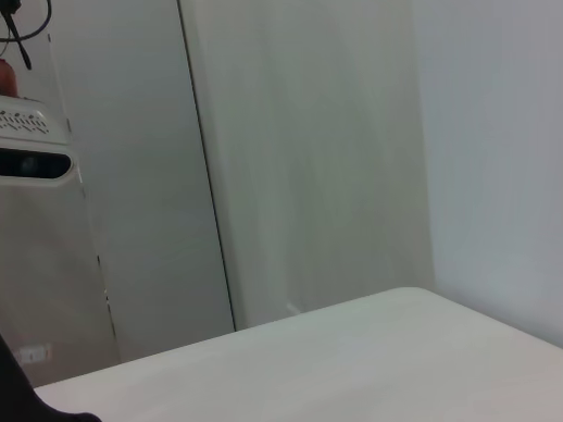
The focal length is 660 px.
(1) Is a white wall in the frame?
Solution: yes
(2) What's the 3D distance the point at (308,42) to the point at (287,347)?
Solution: 0.72 meters
(3) Looking at this photo, what's the depth of the point at (199,132)?
Solution: The point at (199,132) sits about 2.04 meters away.
